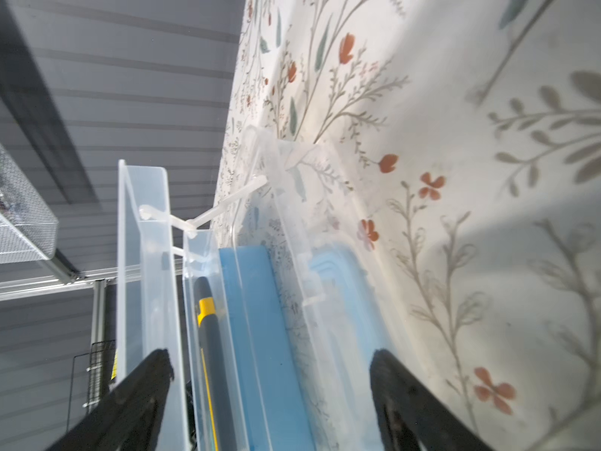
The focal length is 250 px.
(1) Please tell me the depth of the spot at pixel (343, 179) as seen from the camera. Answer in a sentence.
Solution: Along the camera's viewing axis, the spot at pixel (343, 179) is 16.9cm out.
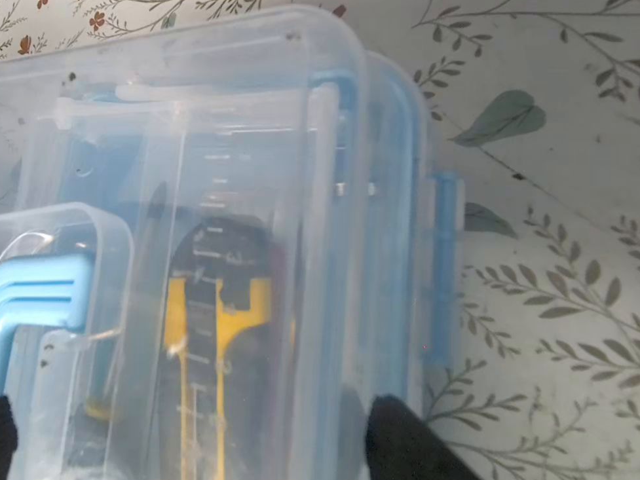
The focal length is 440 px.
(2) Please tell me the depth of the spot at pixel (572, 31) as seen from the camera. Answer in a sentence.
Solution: Along the camera's viewing axis, the spot at pixel (572, 31) is 19.9cm out.
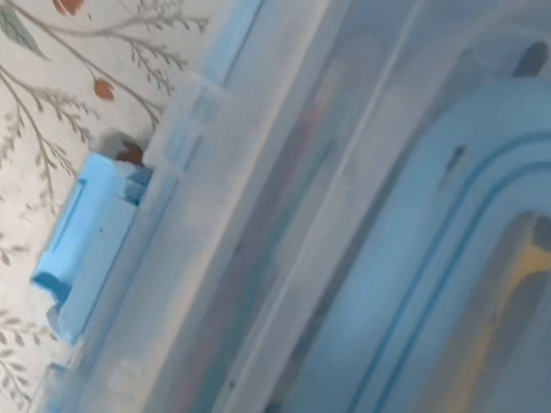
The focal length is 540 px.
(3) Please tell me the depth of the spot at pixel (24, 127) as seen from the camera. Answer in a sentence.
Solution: Along the camera's viewing axis, the spot at pixel (24, 127) is 17.6cm out.
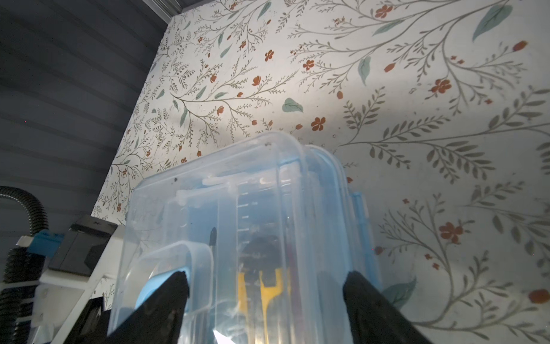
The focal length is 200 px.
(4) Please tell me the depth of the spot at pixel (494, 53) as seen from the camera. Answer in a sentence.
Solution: Along the camera's viewing axis, the spot at pixel (494, 53) is 16.6cm out.
